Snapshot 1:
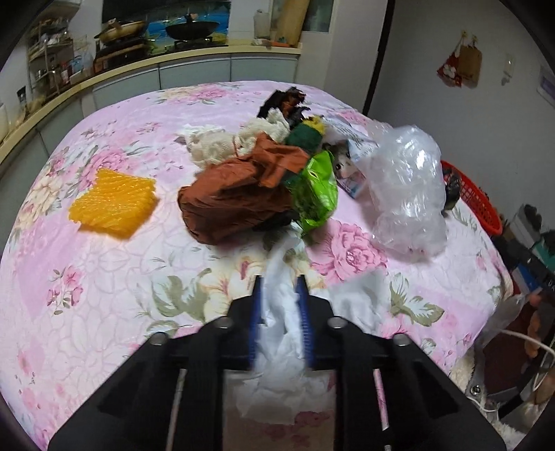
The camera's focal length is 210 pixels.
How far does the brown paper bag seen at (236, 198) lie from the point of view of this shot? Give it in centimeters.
approximately 11.8 centimetres

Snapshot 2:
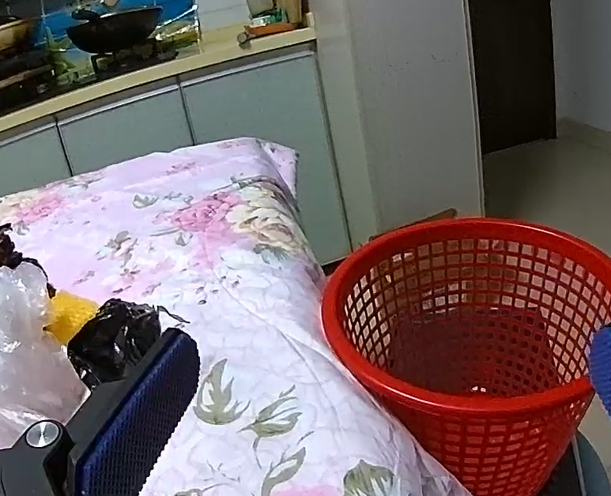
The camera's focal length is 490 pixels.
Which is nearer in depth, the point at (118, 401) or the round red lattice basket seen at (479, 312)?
the point at (118, 401)

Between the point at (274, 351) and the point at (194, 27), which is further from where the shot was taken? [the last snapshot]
the point at (194, 27)

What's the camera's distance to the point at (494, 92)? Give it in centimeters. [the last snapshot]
approximately 209.6 centimetres

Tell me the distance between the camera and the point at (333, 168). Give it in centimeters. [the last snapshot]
approximately 141.7 centimetres

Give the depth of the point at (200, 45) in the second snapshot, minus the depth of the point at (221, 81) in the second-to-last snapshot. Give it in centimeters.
67.9 centimetres

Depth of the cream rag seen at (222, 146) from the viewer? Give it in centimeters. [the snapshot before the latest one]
approximately 16.1 centimetres

